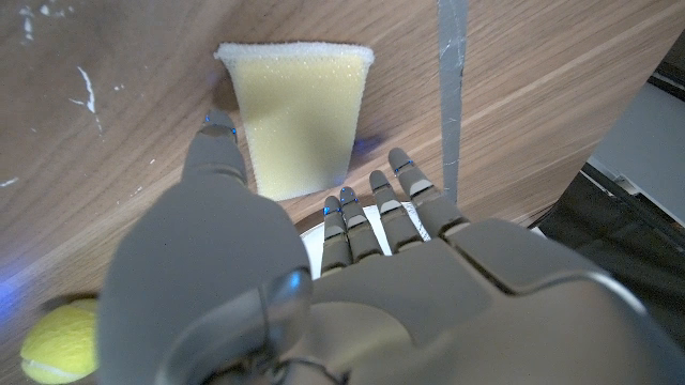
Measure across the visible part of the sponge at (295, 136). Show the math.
Actual size ≈ 10.7 cm
Endpoints: (294, 43), (296, 197)
Size in pixels = √((296 − 294)² + (197 − 43)²) = 154 px
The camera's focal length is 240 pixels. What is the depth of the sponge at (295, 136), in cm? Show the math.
Depth = focal length × actual size ÷ size in pixels = 240 × 10.7 ÷ 154 = 16.7 cm
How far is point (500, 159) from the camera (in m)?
0.294
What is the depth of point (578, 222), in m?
0.563
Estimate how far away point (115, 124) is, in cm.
13.5
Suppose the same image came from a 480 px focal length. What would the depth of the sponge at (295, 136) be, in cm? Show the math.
Depth = focal length × actual size ÷ size in pixels = 480 × 10.7 ÷ 154 = 33.4 cm
